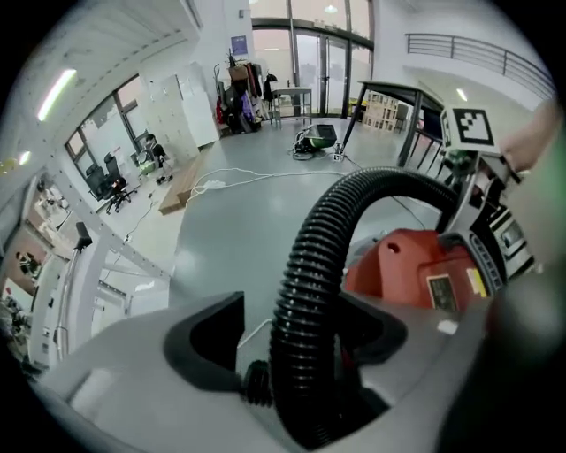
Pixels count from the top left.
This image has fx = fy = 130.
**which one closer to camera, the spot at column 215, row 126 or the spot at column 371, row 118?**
spot at column 215, row 126

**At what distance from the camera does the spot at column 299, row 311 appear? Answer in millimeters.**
81

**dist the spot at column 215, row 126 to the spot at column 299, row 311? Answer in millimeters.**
3182

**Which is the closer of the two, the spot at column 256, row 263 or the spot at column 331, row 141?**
spot at column 256, row 263

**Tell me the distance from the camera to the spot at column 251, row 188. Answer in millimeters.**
928

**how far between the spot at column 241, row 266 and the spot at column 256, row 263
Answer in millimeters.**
65

